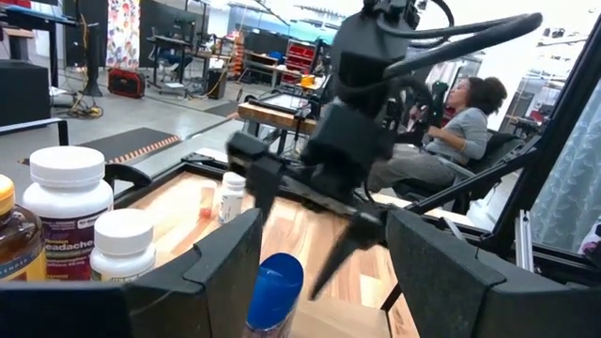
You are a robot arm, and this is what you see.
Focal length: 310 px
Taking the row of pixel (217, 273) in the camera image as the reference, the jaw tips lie above it.
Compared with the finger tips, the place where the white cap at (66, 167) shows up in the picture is higher.
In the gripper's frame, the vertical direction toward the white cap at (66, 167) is down.
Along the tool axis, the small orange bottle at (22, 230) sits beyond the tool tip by 0.078 m.
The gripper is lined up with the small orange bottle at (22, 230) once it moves 0.197 m to the left and 0.050 m down.
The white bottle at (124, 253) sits 0.206 m from the gripper's fingertips.
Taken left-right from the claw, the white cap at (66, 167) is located 0.199 m to the left.
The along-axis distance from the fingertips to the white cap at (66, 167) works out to 0.129 m.
